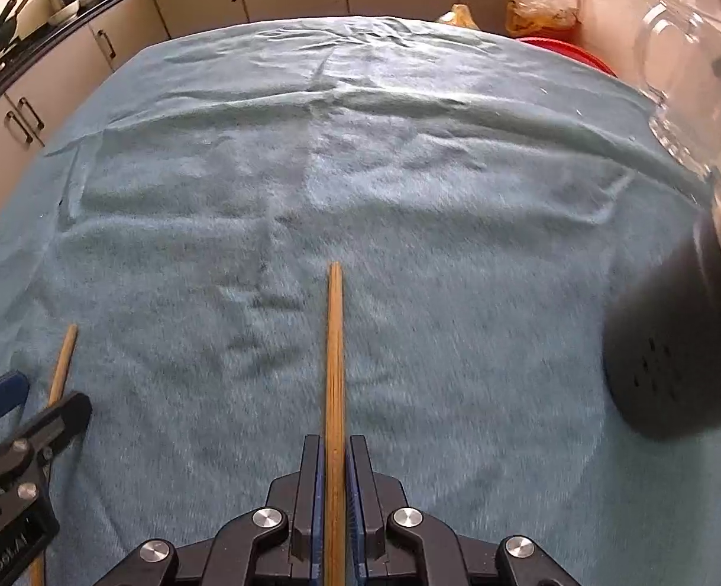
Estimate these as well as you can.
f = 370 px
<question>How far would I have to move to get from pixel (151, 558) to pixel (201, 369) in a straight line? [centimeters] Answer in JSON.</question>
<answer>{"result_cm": 9.1}</answer>
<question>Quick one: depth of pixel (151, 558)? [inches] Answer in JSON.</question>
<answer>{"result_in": 2.0}</answer>
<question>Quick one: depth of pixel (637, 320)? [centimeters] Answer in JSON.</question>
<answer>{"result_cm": 11.6}</answer>
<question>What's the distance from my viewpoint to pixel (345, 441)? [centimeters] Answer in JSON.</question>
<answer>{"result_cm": 12.0}</answer>
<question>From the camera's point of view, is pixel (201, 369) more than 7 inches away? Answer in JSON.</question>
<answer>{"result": false}</answer>
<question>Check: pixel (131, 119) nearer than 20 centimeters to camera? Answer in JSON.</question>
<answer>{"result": false}</answer>
